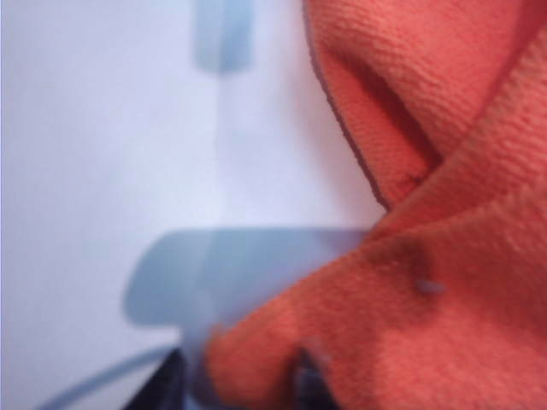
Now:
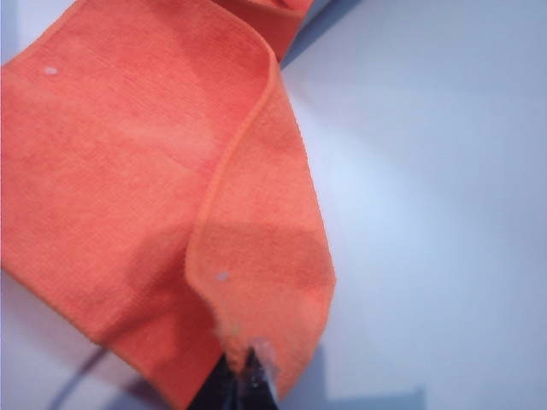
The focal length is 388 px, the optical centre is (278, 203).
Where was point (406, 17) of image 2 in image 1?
out of view
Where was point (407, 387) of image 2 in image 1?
out of view
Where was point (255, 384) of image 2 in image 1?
on the gripper
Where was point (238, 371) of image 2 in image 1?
on the gripper
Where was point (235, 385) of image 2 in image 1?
on the gripper
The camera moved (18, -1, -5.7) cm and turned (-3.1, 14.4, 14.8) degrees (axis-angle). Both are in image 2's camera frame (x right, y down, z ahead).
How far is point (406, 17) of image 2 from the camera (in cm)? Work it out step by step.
Match in image 1: out of view, so can't triangulate
Depth ≈ 26.5 cm
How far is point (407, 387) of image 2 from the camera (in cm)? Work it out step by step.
Match in image 1: out of view, so can't triangulate
Depth ≈ 21.1 cm
